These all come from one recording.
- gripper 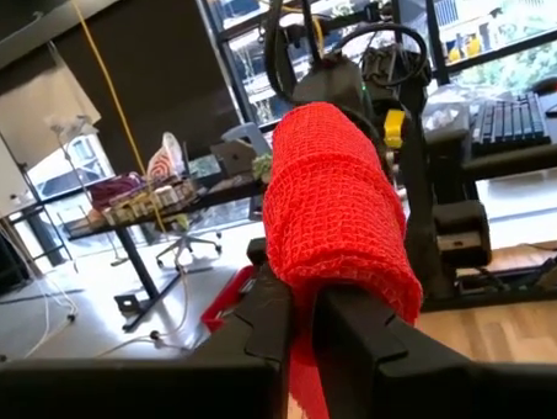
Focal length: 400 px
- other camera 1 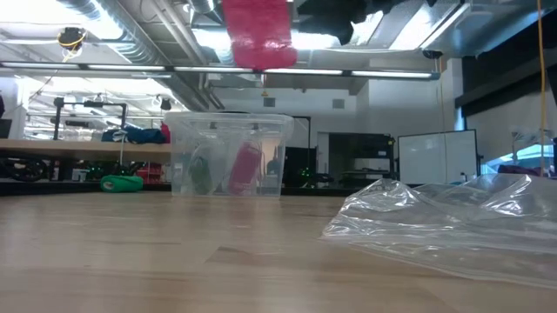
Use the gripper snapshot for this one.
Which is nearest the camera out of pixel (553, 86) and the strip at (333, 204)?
the strip at (333, 204)

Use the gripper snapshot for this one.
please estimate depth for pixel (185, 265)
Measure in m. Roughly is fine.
3.6 m

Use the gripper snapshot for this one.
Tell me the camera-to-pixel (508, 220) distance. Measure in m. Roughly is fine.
2.4 m

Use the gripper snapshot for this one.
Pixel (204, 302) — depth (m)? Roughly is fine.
2.9 m

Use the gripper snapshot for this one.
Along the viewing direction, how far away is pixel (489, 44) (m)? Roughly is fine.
3.0 m

